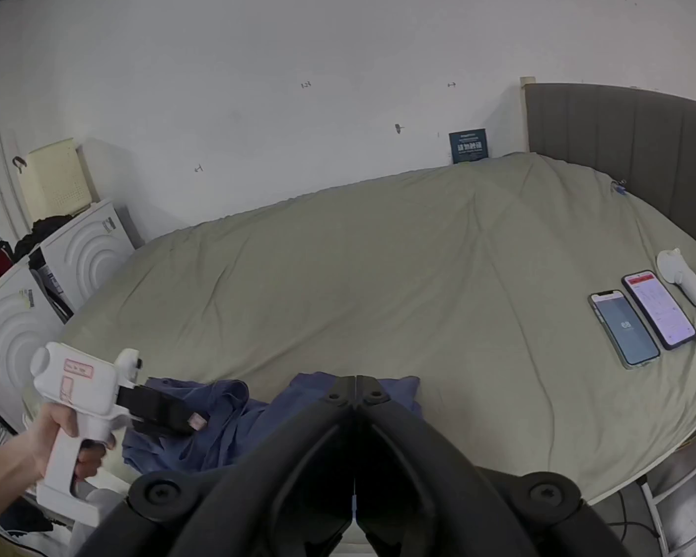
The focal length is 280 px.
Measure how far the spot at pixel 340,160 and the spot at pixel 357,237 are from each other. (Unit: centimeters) 64.7 centimeters
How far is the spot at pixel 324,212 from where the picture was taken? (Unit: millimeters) 891 millimeters
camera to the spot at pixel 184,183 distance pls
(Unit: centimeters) 125.1 centimeters
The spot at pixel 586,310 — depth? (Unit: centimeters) 31.8 centimeters
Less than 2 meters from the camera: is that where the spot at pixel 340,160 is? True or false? true
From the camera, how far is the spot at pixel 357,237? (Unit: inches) 26.8 inches
